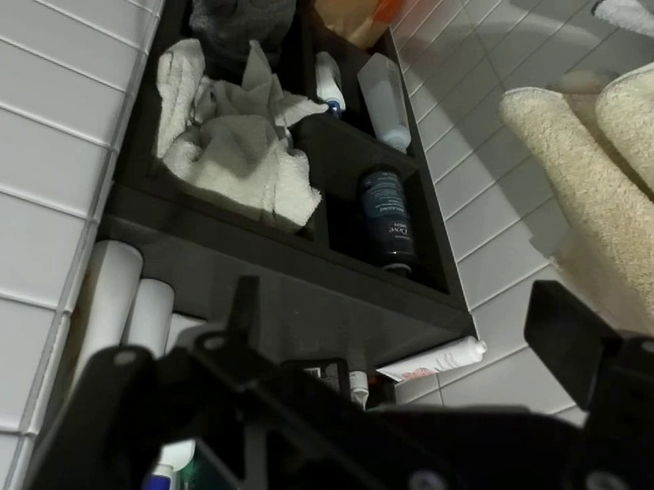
[request] How much distance separates the camera from the white tube at (432, 359)? Use centimeters. No need to be exact. Tell me briefly.
[reply] Its depth is about 59 centimetres.
[request] How much distance separates the camera from the point at (313, 168)? Use centimeters. No need to be exact. Tell me briefly.
[reply] Its depth is about 64 centimetres.
[request] How much distance separates the camera from the dark blue bottle at (385, 214)? Use centimeters. No need to be exact. Tell me briefly.
[reply] Its depth is about 73 centimetres.
[request] How much distance separates the camera from the point at (64, 312)? Use centimeters. No need to be exact. Tell me briefly.
[reply] Its depth is about 31 centimetres.
[request] How much distance separates the camera from the point at (103, 334)? Use centimeters. No need to be exact. Tell me briefly.
[reply] Its depth is about 36 centimetres.
[request] How much distance separates the camera from the point at (475, 41)? Use centimeters. No need to be exact. Tell me briefly.
[reply] Its depth is about 84 centimetres.
